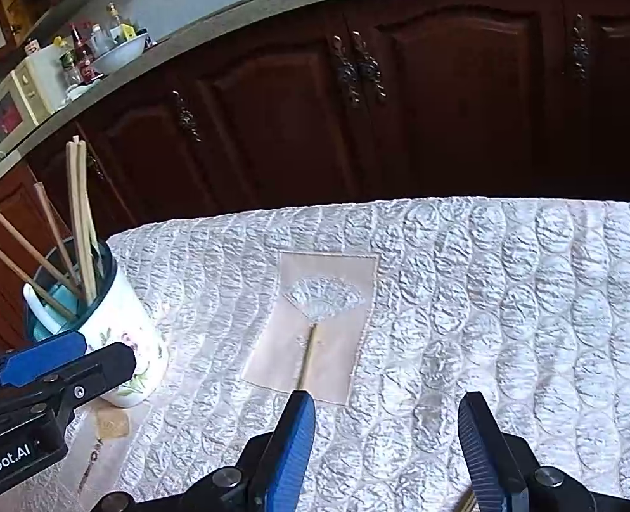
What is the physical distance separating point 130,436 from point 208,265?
200mm

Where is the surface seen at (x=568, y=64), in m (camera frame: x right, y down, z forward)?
(0.445, -0.381, 0.555)

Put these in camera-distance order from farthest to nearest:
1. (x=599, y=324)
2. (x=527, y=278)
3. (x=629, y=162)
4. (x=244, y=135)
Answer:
1. (x=244, y=135)
2. (x=629, y=162)
3. (x=527, y=278)
4. (x=599, y=324)

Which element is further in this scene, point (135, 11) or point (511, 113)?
point (135, 11)

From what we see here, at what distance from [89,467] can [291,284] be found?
283 millimetres

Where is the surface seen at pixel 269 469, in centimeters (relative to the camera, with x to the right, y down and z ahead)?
(-1.2, 4.9, 8.2)

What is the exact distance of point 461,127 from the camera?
721 millimetres

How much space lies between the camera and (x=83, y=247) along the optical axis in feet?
0.888

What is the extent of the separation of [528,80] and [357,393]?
26.08 inches

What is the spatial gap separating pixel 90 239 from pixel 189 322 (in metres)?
0.160

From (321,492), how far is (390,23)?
72.5cm

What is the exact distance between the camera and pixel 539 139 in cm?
67.5

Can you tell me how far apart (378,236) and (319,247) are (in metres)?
0.058

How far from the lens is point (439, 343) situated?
0.280m

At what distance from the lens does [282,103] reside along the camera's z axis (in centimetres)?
80.3

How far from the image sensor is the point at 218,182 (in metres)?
0.997

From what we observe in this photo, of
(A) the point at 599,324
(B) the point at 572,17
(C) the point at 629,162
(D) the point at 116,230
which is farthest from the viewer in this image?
(D) the point at 116,230

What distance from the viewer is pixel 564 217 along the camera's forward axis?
0.269 m

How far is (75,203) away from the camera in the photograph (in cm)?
25.0

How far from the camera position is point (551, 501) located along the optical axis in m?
0.056

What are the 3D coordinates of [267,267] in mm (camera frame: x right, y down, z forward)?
(-48, 11, 391)

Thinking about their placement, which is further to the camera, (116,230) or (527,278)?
(116,230)

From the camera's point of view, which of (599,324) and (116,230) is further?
(116,230)
